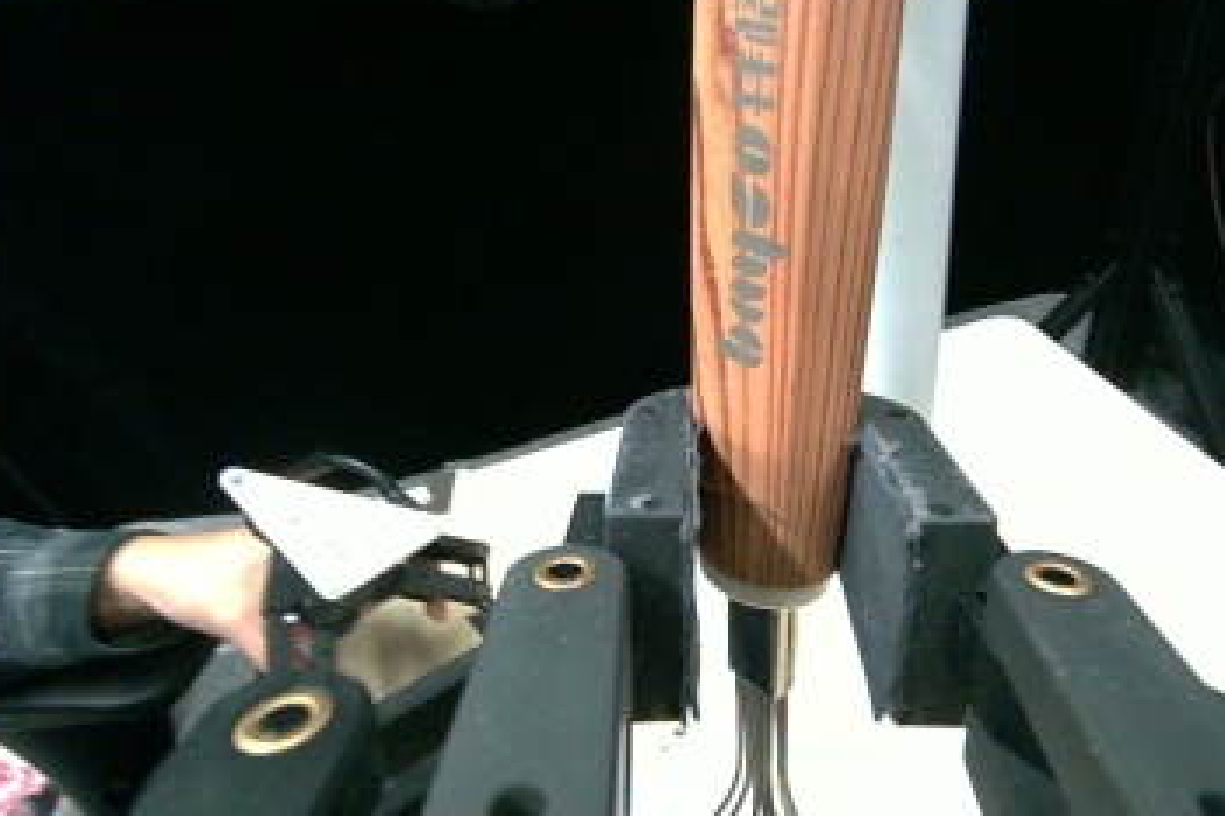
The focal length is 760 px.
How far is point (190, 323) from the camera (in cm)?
110.4
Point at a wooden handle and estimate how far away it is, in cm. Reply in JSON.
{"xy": [799, 33], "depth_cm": 7.3}
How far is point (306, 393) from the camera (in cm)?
121.7
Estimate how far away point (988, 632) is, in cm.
7.0
